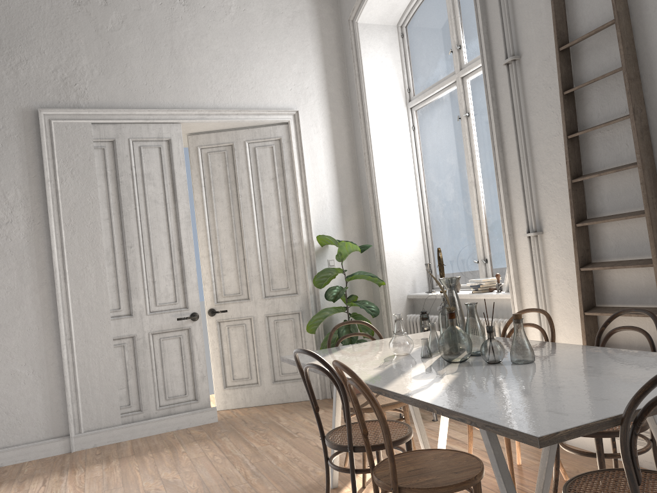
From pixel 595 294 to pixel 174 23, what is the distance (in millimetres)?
4401

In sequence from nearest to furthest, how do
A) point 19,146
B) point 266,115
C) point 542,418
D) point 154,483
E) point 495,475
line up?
point 542,418
point 495,475
point 154,483
point 19,146
point 266,115

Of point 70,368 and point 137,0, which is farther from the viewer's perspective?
point 137,0

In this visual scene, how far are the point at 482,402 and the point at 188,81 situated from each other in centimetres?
452

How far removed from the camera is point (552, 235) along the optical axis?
3.60 m

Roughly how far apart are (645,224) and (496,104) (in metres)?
1.40

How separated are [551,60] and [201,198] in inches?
140

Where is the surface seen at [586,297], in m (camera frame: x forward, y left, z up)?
(3.30, -1.49, -0.27)

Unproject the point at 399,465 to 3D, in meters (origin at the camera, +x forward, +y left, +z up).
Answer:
(2.32, -0.29, -0.87)

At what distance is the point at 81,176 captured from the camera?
16.4 feet

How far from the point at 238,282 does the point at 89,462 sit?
2110mm

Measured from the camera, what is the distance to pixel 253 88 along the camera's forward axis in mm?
5668

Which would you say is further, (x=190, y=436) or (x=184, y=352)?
(x=184, y=352)

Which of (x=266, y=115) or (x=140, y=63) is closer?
(x=140, y=63)

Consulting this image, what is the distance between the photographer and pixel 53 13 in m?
5.01

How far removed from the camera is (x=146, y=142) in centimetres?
527

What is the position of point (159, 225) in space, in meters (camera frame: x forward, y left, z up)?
(5.26, 1.56, 0.24)

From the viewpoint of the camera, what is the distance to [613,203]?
3167 mm

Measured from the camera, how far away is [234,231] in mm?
5773

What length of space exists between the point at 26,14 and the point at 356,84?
3053 mm

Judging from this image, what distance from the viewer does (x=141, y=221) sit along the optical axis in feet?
17.0

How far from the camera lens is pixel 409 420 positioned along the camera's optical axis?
3.42 metres

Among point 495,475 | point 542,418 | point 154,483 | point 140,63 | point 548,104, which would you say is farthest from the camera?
point 140,63
